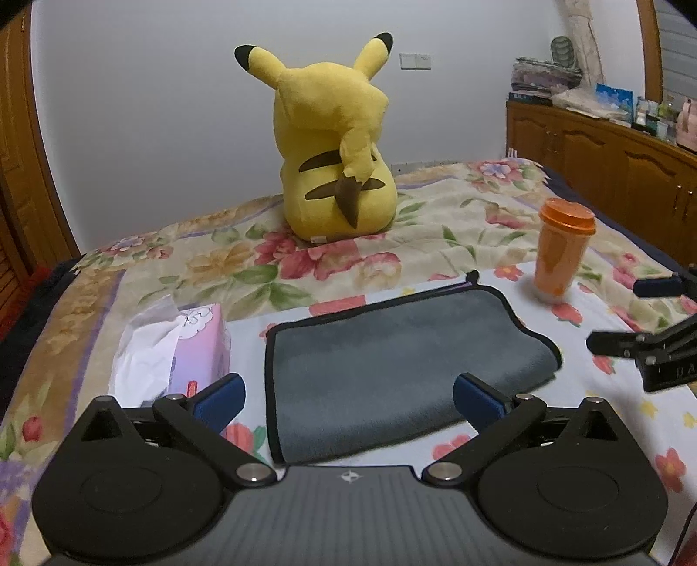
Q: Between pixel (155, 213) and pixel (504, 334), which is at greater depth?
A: pixel (155, 213)
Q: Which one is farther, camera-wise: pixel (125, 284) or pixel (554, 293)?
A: pixel (125, 284)
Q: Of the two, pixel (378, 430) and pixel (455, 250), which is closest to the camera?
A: pixel (378, 430)
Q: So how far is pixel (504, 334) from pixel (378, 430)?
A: 7.3 inches
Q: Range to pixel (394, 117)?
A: 57.6 inches
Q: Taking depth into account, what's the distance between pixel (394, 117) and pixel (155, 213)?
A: 52.1 inches
